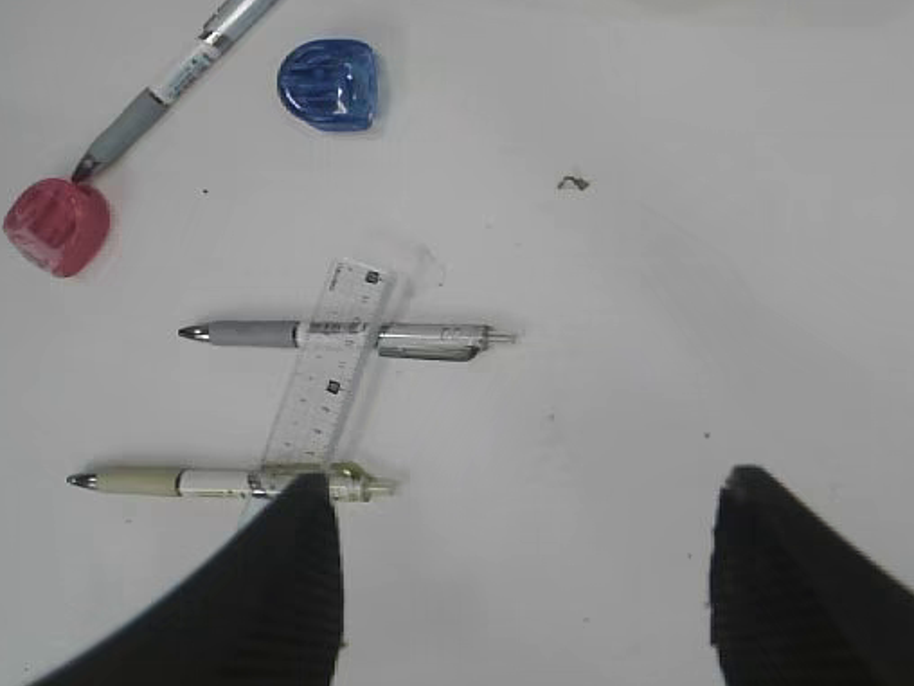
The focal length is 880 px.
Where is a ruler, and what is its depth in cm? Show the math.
Pixel: (339, 339)
Opposite edges: (291, 463), (364, 265)
Size in pixels = sqrt((364 - 291)^2 + (463 - 265)^2) = 211 px
Actual size: about 9.2 cm
Depth = focal length * actual size / size in pixels = 880 * 9.2 / 211 = 38.4 cm
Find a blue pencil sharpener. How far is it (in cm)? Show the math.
Pixel: (328, 81)
Opposite edges: (277, 85), (376, 85)
Size in pixels = 376 - 277 = 99 px
Actual size: about 4.2 cm
Depth = focal length * actual size / size in pixels = 880 * 4.2 / 99 = 37.3 cm
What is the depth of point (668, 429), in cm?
37.2
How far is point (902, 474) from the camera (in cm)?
35.9
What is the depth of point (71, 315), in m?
0.412
